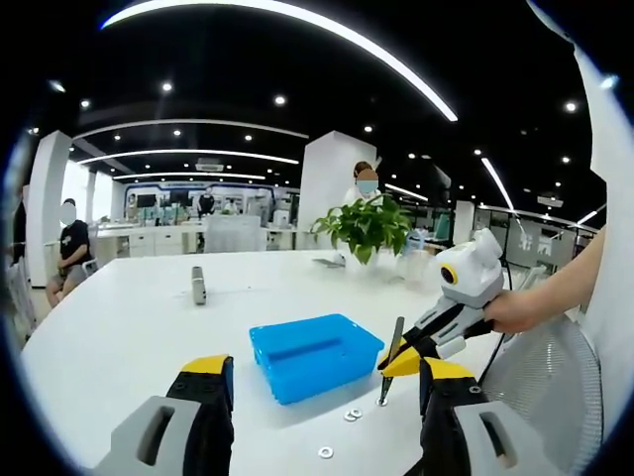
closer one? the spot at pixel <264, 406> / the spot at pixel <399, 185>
the spot at pixel <264, 406>

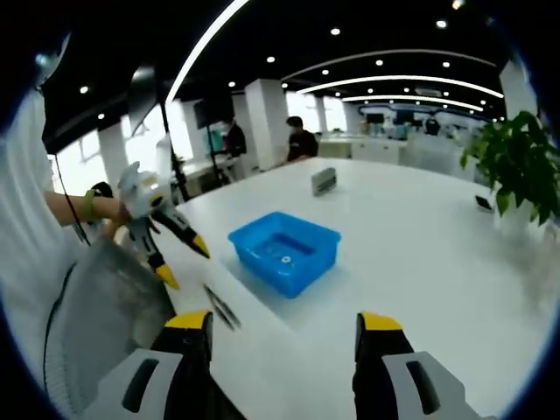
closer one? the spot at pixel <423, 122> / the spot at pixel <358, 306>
the spot at pixel <358, 306>

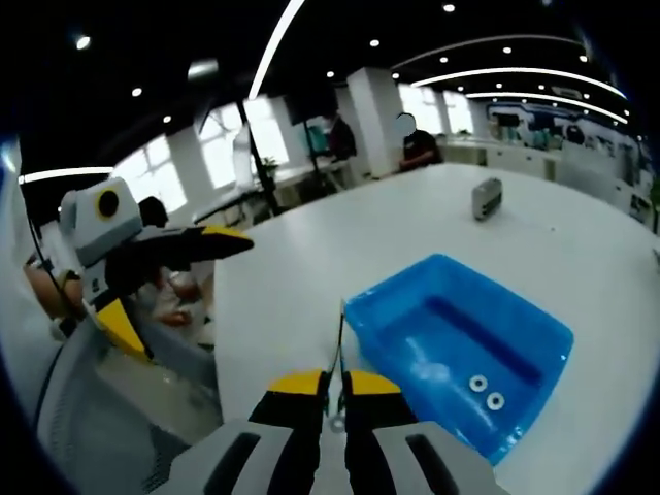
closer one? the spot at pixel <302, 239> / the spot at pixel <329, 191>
the spot at pixel <302, 239>

